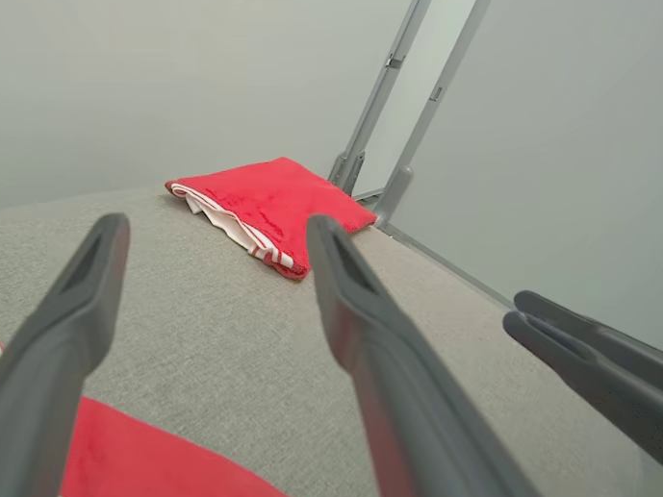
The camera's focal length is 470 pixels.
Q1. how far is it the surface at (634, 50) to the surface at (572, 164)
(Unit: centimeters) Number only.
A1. 24.0

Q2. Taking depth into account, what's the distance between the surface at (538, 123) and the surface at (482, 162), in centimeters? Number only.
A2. 14.5

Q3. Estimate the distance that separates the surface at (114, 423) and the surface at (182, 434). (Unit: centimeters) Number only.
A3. 3.9

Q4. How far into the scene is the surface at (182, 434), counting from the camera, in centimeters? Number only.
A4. 25.3

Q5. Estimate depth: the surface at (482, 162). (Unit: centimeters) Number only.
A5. 118.9

